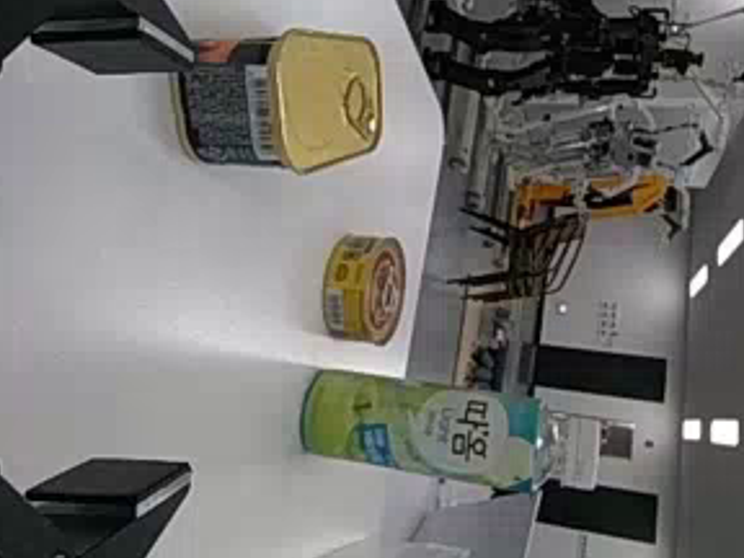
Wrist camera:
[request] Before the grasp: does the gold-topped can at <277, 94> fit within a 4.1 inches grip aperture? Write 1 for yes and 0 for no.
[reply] 1
